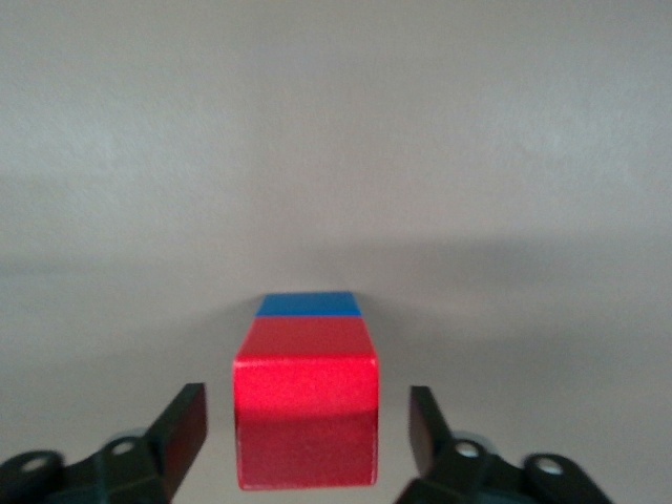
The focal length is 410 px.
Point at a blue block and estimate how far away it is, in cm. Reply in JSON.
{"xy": [309, 305], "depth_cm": 20.2}
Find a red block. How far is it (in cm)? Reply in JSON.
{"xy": [307, 414], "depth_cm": 13.4}
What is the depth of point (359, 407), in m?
0.134
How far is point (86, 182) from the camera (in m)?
0.216
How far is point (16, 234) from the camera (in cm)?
21.7
